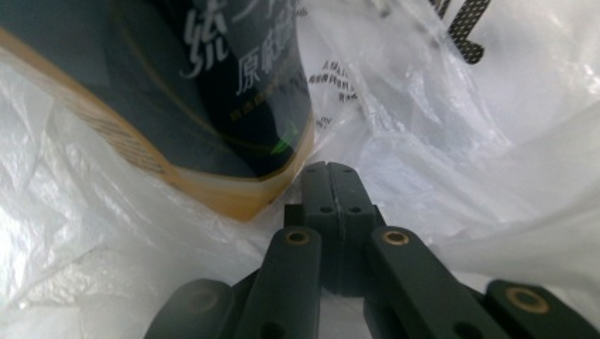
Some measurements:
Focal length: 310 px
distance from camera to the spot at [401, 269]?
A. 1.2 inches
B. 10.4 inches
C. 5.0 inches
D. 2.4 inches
D. 2.4 inches
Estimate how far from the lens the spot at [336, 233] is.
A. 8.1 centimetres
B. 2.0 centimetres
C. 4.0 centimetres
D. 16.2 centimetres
A. 8.1 centimetres
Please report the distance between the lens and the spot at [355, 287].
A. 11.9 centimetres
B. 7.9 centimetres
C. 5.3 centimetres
B. 7.9 centimetres
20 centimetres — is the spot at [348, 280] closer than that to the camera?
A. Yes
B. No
A. Yes
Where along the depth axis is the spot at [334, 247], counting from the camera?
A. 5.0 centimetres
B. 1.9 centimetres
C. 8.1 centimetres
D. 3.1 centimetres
C. 8.1 centimetres
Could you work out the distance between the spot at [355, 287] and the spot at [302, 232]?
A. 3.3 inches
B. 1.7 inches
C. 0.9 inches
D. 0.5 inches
C. 0.9 inches
